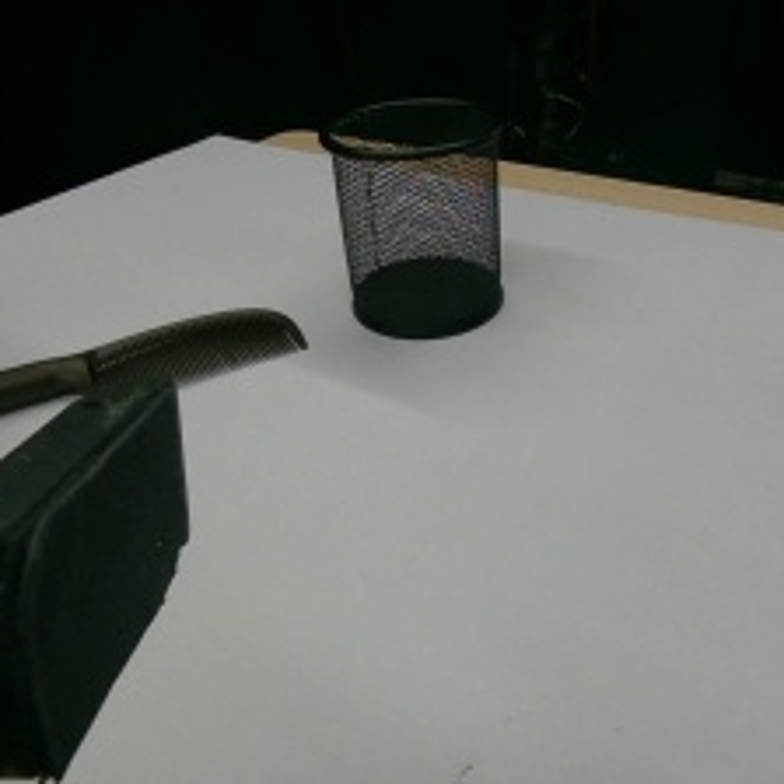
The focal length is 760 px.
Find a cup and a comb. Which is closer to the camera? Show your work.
Cup: pixel (393, 152), depth ≈ 33.2 cm
Comb: pixel (208, 344), depth ≈ 38.7 cm
Depths: 33.2 < 38.7
Answer: cup
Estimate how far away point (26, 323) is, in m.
0.43
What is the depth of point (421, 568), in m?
0.26
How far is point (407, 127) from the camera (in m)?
0.40
